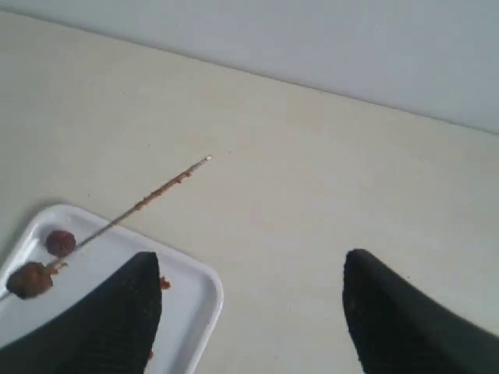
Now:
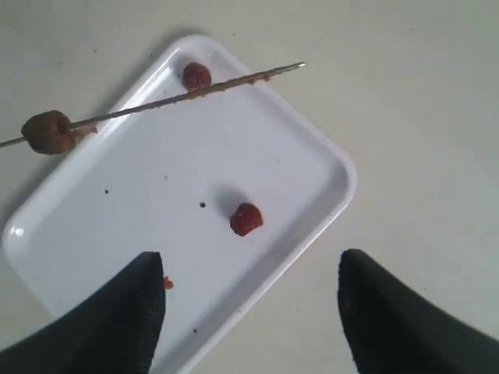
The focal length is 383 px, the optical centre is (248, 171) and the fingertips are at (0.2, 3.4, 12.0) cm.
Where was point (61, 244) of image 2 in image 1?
out of view
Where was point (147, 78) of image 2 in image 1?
[15, 254]
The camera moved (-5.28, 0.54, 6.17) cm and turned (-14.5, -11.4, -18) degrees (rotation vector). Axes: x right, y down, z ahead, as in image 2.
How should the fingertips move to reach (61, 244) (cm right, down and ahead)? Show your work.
In image 1: out of view, so can't triangulate
Depth by eye ~ 33.1 cm
Right of the camera ~ -15.9 cm
Down from the camera ~ 6.2 cm
From the fingertips = (right, down, depth) - fingertips = (-15.9, 6.2, 33.1) - (0.2, 3.4, 12.0) = (-16.1, 2.8, 21.1) cm
Between the fingers? no
